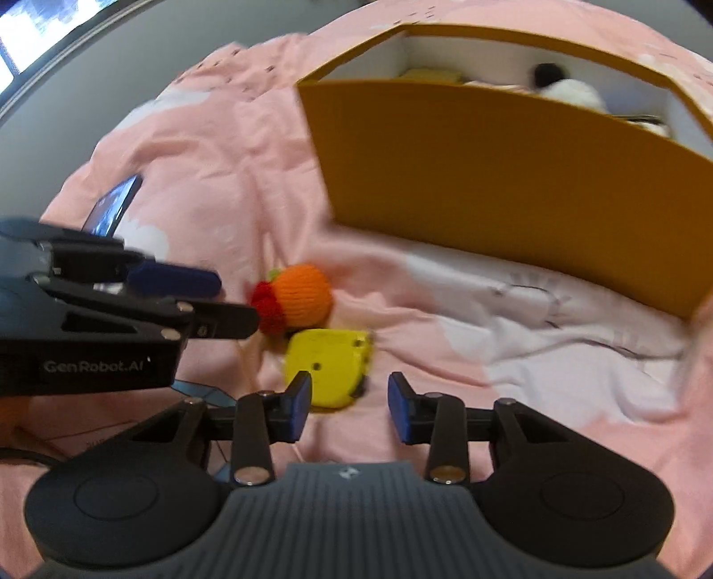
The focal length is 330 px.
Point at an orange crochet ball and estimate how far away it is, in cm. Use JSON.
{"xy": [303, 292], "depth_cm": 21.7}
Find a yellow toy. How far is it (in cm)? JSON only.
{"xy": [335, 356], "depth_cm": 20.6}
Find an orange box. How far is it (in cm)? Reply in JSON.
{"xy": [533, 179], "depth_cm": 15.1}
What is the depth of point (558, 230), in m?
0.167
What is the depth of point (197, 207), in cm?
22.0
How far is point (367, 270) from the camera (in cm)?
22.7
